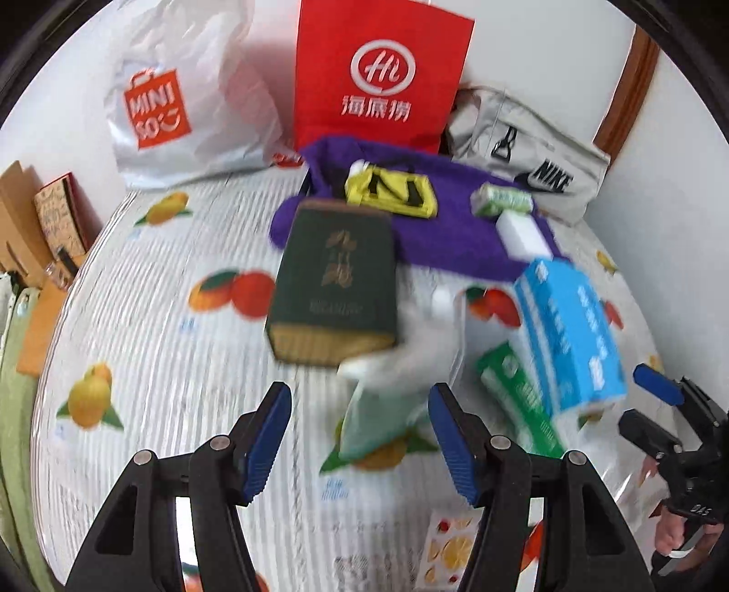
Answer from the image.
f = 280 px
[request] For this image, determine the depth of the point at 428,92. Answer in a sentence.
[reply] I'd say 29.1 centimeters.
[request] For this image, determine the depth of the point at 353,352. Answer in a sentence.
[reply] I'd say 17.8 centimeters.
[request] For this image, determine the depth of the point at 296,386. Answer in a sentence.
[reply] I'd say 19.6 centimeters.
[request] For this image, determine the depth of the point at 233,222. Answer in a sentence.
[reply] I'd say 27.6 centimeters.
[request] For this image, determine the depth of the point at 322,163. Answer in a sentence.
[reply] I'd say 31.6 centimeters.
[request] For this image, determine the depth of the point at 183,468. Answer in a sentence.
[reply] I'd say 6.3 centimeters.
